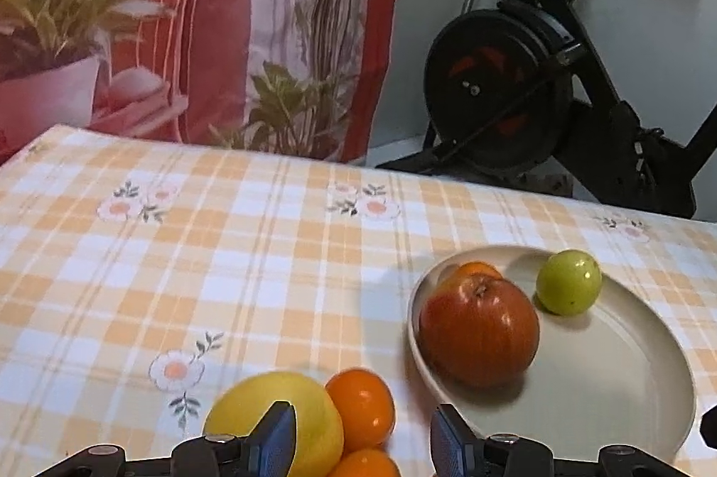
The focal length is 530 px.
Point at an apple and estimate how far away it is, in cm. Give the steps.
Position in the image: (479, 329)
Edge pixels: (429, 297), (531, 360)
Size in the image = √((531 − 429)² + (360 − 297)²) = 120 px
Real size ≈ 6.7 cm
Depth = focal length × real size / size in the image = 530 × 6.7 / 120 = 29.6 cm
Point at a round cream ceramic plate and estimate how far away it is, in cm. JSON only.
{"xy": [610, 374], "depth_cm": 32.4}
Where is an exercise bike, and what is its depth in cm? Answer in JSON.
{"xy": [503, 73], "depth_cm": 130.0}
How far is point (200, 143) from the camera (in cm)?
75.7
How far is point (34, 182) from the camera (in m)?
0.41
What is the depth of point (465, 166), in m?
1.56
